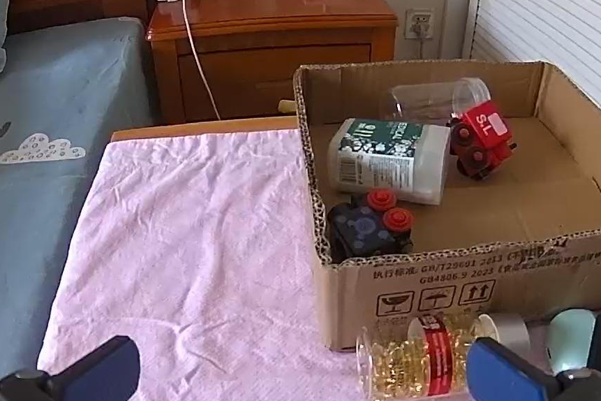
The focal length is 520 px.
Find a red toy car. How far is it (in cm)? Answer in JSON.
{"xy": [481, 143], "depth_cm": 39.4}
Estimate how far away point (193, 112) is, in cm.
101.6
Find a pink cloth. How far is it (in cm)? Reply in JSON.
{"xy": [205, 253], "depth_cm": 37.2}
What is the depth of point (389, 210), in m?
0.337
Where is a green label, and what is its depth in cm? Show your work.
Pixel: (390, 162)
Opposite edges: (337, 151), (415, 158)
Size in pixels = √((415 − 337)² + (158 − 151)²) = 78 px
Physical size ≈ 5.5 cm
Depth = focal length × physical size ÷ size in pixels = 520 × 5.5 ÷ 78 = 36.7 cm
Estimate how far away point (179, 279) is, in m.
0.354
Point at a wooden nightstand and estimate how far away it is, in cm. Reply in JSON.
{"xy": [275, 43], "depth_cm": 94.0}
